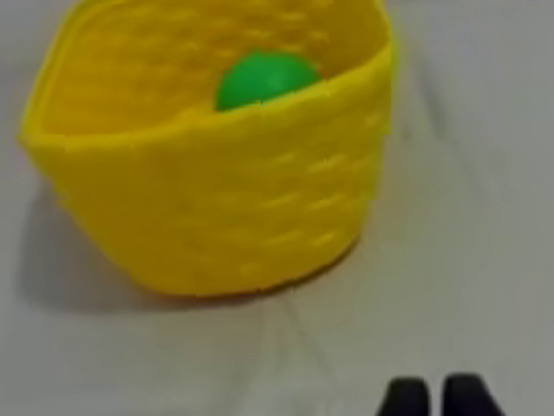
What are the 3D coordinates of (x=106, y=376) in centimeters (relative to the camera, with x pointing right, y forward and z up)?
(-9.0, 39.9, -8.5)

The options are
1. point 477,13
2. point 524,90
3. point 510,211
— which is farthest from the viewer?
point 477,13

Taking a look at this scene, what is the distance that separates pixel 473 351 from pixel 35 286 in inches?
10.44

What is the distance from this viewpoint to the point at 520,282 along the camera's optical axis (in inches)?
15.54

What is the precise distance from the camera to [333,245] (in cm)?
41.3

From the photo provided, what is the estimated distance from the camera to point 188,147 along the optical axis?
1.145ft

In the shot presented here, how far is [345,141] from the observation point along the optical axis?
371 millimetres

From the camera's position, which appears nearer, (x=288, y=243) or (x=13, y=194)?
(x=288, y=243)

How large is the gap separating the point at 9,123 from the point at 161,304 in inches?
11.70

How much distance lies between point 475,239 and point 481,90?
0.16 metres

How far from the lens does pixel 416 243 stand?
1.427ft

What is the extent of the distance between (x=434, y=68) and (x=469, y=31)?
6.3cm

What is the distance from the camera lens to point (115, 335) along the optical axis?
421 mm

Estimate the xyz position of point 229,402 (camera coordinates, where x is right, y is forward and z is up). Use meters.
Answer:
(-0.024, 0.370, -0.092)

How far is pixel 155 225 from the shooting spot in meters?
0.38

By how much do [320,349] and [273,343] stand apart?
0.03 m

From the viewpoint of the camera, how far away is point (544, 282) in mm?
391

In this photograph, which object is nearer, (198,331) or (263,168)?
(263,168)

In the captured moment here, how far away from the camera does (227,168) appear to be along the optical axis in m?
0.36

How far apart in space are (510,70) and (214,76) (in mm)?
216

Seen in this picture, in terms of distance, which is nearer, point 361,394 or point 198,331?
point 361,394

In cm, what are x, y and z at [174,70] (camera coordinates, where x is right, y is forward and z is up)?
(-7.5, 55.6, 9.8)

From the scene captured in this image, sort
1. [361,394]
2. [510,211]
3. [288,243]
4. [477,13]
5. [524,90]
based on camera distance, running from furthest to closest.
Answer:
[477,13] → [524,90] → [510,211] → [288,243] → [361,394]
